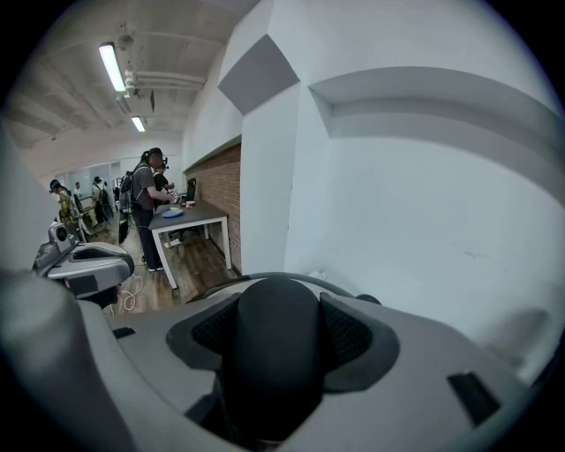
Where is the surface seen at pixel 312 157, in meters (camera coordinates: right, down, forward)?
(0.113, -0.254, 0.433)

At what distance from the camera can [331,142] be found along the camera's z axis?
0.458 m

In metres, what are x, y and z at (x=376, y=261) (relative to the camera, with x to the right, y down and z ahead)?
(0.355, 0.123, 0.427)

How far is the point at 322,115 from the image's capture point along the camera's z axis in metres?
0.396

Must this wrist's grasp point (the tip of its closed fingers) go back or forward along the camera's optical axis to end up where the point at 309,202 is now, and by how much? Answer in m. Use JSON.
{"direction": "forward", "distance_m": 0.390}

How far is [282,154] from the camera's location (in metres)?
0.414

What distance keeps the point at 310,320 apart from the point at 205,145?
6.070 feet

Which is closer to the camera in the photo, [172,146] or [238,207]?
[238,207]

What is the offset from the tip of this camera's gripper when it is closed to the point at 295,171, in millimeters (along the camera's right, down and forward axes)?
(52, -234, 293)

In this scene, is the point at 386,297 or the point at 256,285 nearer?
the point at 256,285

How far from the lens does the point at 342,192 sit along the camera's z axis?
482 millimetres

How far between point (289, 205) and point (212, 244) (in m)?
2.091

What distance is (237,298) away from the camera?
0.097 metres

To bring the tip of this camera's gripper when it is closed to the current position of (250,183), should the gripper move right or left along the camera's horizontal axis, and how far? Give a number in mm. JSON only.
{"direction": "left", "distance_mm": 139}

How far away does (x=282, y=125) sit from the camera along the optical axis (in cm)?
39.0

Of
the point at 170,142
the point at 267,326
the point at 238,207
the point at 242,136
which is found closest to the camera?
the point at 267,326

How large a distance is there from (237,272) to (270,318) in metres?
1.612

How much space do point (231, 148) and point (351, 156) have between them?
42.52 inches

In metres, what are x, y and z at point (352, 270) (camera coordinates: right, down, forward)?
(0.300, 0.176, 0.505)

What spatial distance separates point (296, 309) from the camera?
91 mm

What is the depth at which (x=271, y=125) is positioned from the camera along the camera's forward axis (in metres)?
0.426

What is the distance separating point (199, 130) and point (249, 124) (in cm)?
163.1

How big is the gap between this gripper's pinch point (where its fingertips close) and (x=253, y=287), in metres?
0.017

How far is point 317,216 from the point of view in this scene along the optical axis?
1.850ft

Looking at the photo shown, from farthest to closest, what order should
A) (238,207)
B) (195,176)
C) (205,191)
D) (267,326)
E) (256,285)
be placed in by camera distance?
(195,176) > (205,191) > (238,207) > (256,285) > (267,326)

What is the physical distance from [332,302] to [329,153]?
549 mm

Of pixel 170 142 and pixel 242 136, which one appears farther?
pixel 170 142
